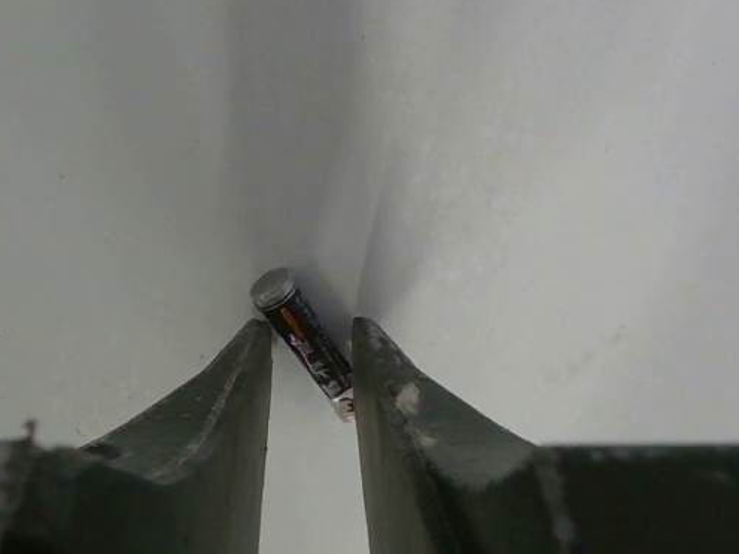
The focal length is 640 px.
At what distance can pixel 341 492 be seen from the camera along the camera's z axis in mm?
177

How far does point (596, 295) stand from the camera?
0.517 ft

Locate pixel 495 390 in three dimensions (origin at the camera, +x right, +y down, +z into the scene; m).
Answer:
(0.031, 0.029, 0.167)

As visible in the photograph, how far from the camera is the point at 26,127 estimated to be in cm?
11.8

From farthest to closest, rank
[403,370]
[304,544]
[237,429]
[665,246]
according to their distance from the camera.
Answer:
[304,544], [665,246], [403,370], [237,429]

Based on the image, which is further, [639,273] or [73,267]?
[639,273]

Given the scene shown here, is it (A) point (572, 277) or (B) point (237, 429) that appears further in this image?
(A) point (572, 277)

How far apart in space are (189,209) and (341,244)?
0.034m

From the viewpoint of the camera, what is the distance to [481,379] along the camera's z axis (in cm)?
16.5

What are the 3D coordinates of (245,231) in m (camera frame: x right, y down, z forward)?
(-0.027, -0.010, 0.136)

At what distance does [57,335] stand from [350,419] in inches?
2.88

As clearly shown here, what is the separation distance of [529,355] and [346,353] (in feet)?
0.151

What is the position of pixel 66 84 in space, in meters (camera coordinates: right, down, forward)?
(-0.057, -0.037, 0.115)

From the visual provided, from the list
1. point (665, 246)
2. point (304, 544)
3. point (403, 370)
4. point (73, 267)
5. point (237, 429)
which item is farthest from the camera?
point (304, 544)

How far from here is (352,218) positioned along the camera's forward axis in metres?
0.138

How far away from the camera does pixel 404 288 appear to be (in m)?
0.148

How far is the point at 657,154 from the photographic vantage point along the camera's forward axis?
14.2 centimetres

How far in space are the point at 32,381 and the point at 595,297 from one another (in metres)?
0.135

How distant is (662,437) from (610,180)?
3.22 inches

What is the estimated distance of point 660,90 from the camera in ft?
0.441

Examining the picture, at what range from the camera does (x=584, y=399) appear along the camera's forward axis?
0.173 m

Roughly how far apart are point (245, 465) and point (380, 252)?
6.2 cm

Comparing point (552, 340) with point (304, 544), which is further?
point (304, 544)
